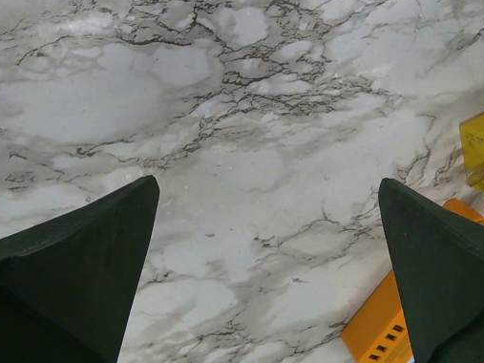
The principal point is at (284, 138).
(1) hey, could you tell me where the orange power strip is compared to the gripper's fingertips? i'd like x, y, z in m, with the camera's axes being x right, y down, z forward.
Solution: 0.080, 0.140, 0.149
